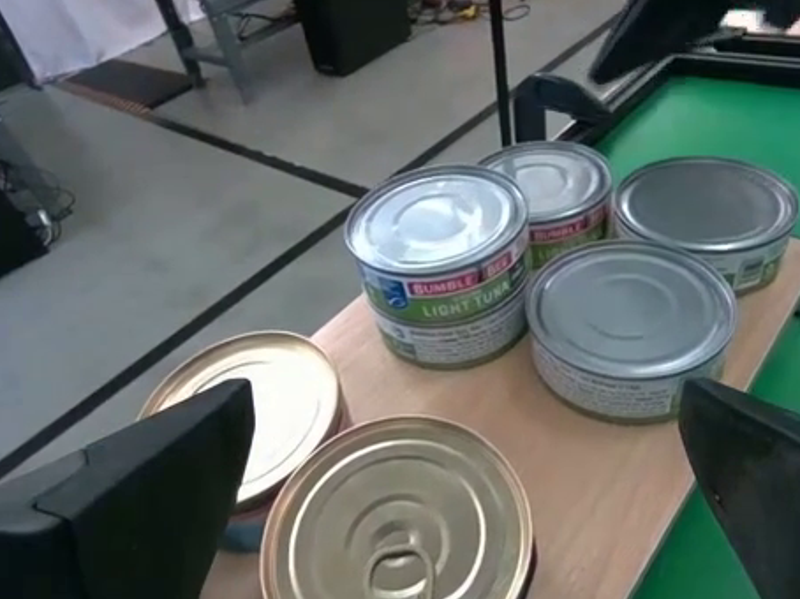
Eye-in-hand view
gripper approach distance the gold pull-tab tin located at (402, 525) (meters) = 0.053
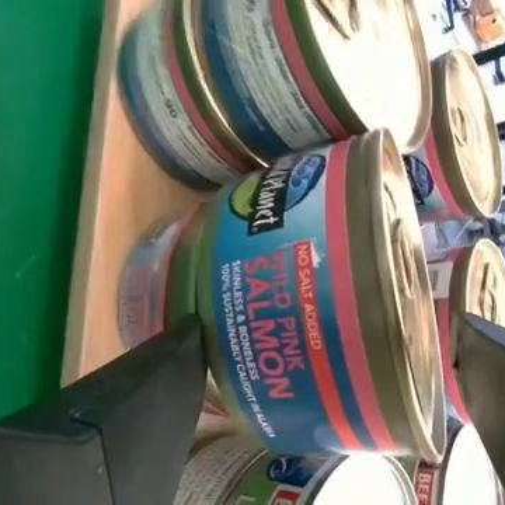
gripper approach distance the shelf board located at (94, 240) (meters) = 0.044
